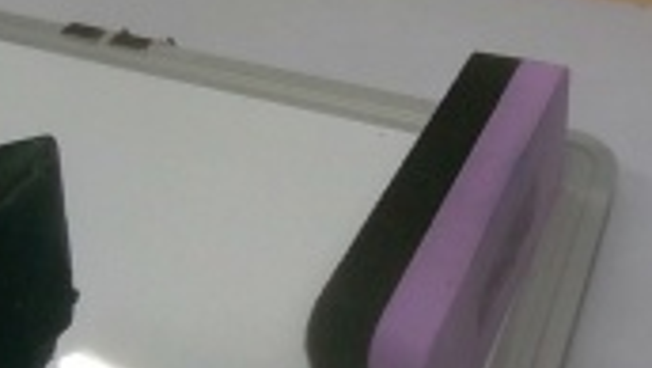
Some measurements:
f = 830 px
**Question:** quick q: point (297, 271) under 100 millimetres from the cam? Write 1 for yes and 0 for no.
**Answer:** 0

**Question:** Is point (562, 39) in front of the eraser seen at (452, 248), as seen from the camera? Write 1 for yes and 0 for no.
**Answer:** 0

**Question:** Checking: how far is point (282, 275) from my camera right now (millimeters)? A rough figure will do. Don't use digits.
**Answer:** two hundred fifty-one millimetres

